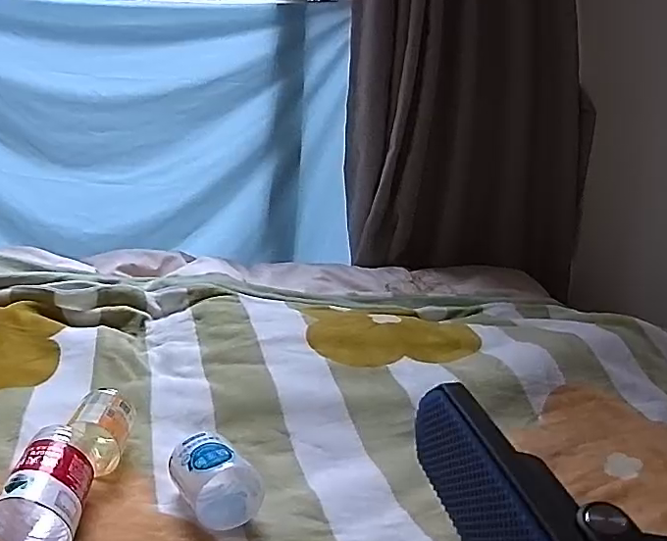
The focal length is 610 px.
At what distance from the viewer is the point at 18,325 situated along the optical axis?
0.697 m

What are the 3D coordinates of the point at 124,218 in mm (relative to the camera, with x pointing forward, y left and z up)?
(1251, 454, 113)

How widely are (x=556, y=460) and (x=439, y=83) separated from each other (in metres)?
0.876

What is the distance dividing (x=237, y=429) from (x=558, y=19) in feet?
3.845

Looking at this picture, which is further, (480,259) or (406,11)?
(480,259)

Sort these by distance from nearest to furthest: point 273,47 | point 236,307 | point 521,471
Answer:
point 521,471 < point 236,307 < point 273,47

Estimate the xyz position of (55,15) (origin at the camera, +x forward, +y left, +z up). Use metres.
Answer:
(1.096, 0.569, 0.548)

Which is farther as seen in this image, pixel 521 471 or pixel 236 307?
pixel 236 307

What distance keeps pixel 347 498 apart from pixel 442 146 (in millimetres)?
921

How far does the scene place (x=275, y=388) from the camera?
0.655 metres

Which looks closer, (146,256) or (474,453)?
(474,453)

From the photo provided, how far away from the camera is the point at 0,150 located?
3.670ft

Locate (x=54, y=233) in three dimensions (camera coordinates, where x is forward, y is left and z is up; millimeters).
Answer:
(1198, 598, 76)

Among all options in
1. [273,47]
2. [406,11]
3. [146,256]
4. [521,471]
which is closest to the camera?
[521,471]

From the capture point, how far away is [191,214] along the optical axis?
1.307 meters

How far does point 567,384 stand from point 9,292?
751mm

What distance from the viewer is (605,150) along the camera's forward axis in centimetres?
125.2

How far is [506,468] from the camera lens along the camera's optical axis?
9.3 centimetres

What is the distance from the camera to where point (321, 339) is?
76.0 centimetres

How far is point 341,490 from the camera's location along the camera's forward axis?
519 mm

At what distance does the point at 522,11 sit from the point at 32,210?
118.7cm

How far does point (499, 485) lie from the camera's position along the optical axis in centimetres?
9.1

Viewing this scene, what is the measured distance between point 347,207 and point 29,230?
0.702 meters
